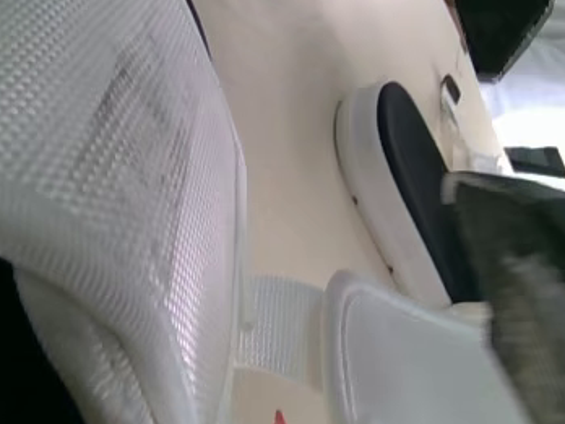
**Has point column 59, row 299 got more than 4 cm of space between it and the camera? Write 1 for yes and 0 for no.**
1

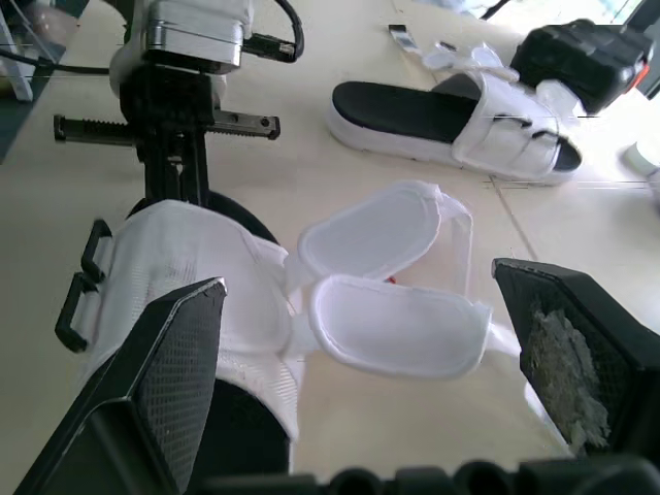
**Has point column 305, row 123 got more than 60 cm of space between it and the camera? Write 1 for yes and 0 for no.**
0

